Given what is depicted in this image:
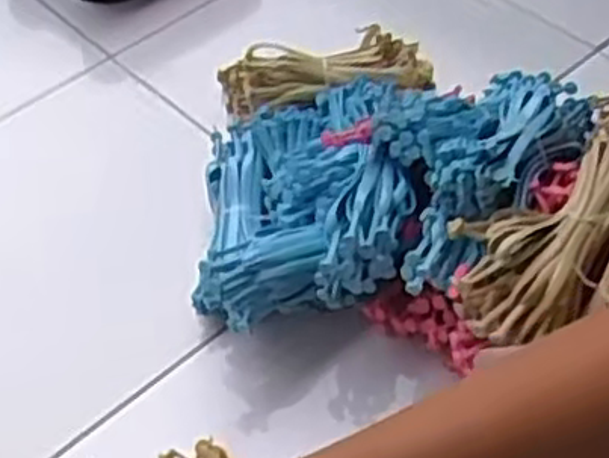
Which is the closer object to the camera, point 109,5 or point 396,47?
point 396,47

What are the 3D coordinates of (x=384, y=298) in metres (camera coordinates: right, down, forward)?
(0.068, 0.059, 0.853)

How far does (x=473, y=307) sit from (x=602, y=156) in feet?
0.494

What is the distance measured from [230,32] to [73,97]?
0.279m

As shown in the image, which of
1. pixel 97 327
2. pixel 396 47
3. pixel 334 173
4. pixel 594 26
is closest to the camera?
pixel 334 173

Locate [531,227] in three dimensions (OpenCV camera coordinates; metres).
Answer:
(0.166, -0.001, 0.735)

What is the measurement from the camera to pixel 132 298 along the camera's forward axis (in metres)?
1.149

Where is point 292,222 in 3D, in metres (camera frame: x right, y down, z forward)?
(-0.010, -0.005, 0.867)

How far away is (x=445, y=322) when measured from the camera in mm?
823

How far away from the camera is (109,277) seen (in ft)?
3.721

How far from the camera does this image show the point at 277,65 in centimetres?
102.2

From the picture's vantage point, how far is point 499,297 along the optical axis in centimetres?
72.7

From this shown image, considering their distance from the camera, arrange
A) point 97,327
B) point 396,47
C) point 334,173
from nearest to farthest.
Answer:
point 334,173
point 396,47
point 97,327

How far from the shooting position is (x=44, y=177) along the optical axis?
1.070 m

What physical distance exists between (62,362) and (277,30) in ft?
1.659

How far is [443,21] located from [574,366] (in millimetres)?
1248

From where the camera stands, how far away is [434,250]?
0.768m

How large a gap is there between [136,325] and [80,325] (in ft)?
0.203

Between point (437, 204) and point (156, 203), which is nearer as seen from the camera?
point (437, 204)

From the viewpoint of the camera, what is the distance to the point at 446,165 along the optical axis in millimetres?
760

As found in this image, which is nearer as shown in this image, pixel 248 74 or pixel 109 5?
pixel 248 74

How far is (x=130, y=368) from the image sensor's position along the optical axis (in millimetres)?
1172

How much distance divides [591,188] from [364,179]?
0.181m
